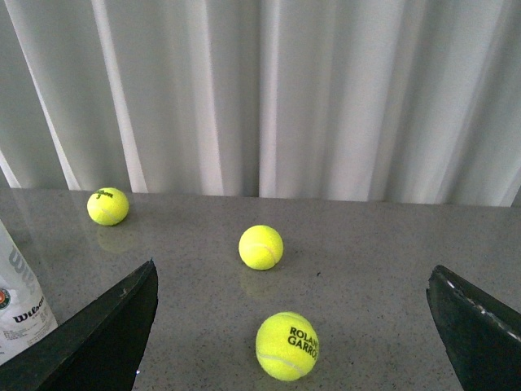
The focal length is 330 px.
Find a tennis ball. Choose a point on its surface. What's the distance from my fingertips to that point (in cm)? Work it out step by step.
Where the fingertips would meet: at (286, 272), depth ~ 10.0 cm
Tennis ball: at (286, 344), depth ~ 32.8 cm
Forward = object depth - fingertip depth = 32.8 - 10.0 = 22.8 cm
Right of the fingertips ~ 1.9 cm
Down from the fingertips ~ 12.5 cm
Straight-line distance = sqrt(forward**2 + right**2 + down**2) = sqrt(22.8**2 + 1.9**2 + 12.5**2) = 26.1 cm
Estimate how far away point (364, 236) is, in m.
0.589
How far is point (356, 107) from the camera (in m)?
0.597
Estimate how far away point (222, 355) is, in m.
0.374
